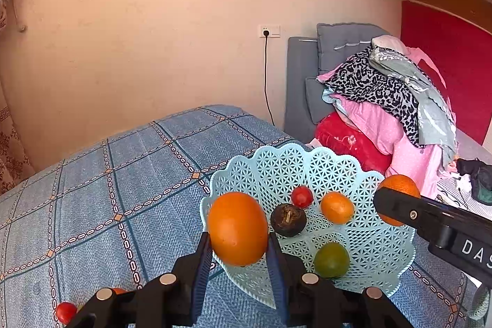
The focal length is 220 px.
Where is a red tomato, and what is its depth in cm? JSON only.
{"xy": [302, 196], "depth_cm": 24.8}
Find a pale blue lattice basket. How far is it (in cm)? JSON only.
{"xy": [381, 251], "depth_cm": 17.6}
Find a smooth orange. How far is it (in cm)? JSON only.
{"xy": [236, 220], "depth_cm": 11.1}
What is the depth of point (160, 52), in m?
0.890
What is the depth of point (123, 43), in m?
0.752
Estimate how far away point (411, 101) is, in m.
0.759
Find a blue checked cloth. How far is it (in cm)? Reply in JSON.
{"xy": [110, 215], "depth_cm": 26.1}
